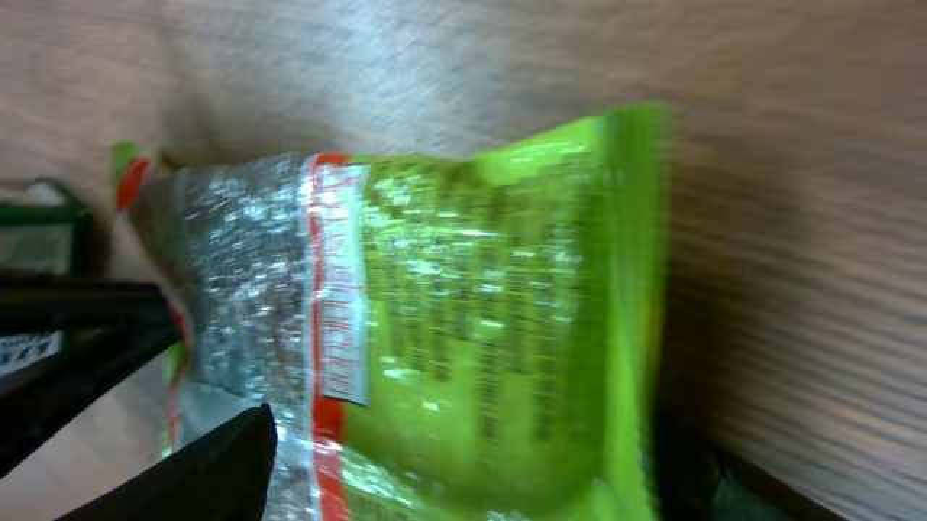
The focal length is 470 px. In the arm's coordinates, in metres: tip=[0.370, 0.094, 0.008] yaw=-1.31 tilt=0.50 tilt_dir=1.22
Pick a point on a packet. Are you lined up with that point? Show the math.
Packet: pixel (413, 294)
Spot straight below the gripper: (457, 431)
Offset right in the image ≈ -0.007 m
Offset up in the image ≈ 0.029 m
Image right, in the arm's axes = (cos(yaw), sin(yaw)) = (cos(-1.31), sin(-1.31)) = (0.258, -0.966)
Image up, in the arm's axes = (-sin(yaw), cos(yaw)) = (0.966, 0.258)
Move = offset right × image right + offset up × image up = -0.007 × (0.258, -0.966) + 0.029 × (0.966, 0.258) = (0.026, 0.014) m
New position = tip + move = (0.370, 0.094) + (0.026, 0.014) = (0.396, 0.108) m
Length of the move = √(0.026² + 0.014²) = 0.030 m
Lined up (within 0.02 m)? 0.030 ≥ 0.02, so no
